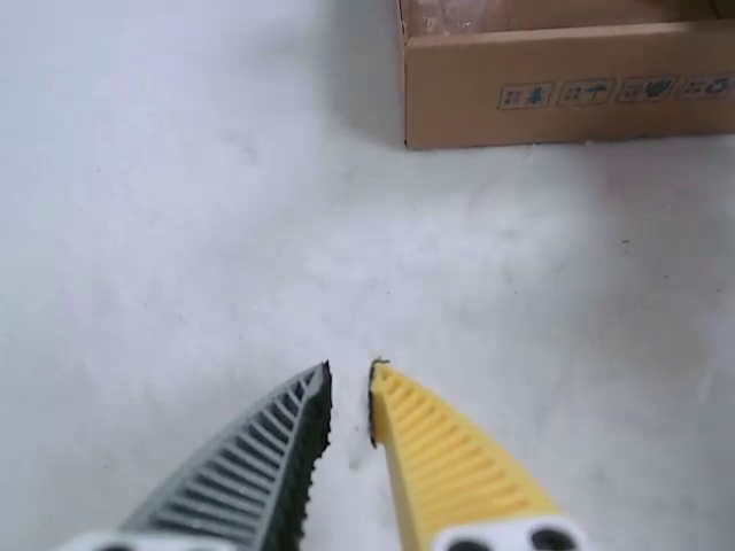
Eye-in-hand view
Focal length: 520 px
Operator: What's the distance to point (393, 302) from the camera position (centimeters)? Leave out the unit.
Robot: 19.1
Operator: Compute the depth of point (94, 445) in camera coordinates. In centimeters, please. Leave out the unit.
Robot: 17.4
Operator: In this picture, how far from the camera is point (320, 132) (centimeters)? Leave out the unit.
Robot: 23.2
